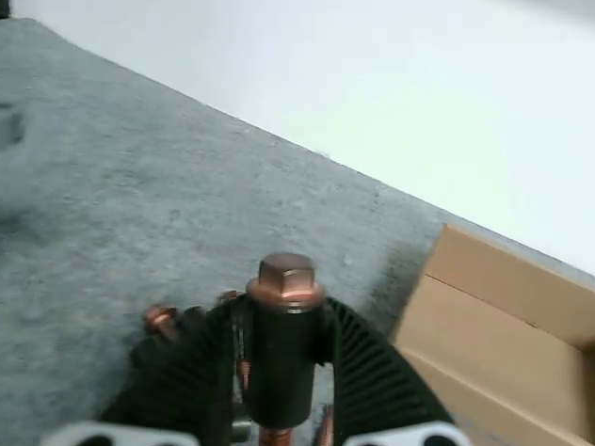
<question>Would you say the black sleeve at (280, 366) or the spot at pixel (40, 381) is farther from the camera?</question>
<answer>The spot at pixel (40, 381), it's more distant.</answer>
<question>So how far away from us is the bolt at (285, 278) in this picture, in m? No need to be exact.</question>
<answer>Its depth is about 0.11 m.</answer>
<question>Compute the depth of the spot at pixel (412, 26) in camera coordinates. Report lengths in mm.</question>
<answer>Roughly 400 mm from the viewpoint.</answer>
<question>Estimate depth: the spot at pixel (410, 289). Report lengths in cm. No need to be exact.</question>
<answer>The camera is 33 cm from the spot at pixel (410, 289).</answer>
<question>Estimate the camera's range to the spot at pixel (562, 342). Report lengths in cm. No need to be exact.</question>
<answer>Approximately 32 cm.</answer>
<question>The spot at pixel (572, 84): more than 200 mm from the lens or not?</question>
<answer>yes</answer>
